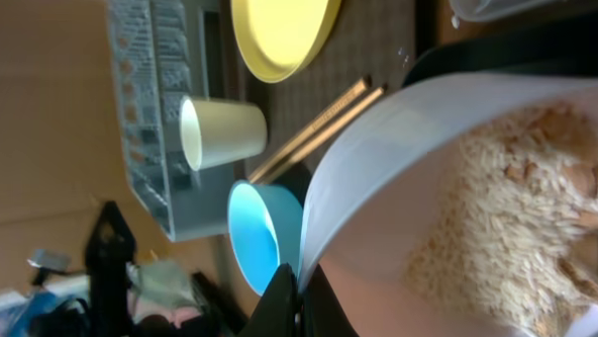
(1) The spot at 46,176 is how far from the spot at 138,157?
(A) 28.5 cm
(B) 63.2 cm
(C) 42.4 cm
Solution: A
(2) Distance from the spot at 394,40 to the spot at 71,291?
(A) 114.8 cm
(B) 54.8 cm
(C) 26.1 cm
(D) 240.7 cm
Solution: B
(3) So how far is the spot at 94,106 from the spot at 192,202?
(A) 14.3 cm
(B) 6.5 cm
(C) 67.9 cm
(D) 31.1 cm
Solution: C
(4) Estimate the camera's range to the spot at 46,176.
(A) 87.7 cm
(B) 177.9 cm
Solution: A
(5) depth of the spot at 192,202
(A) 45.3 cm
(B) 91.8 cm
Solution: A
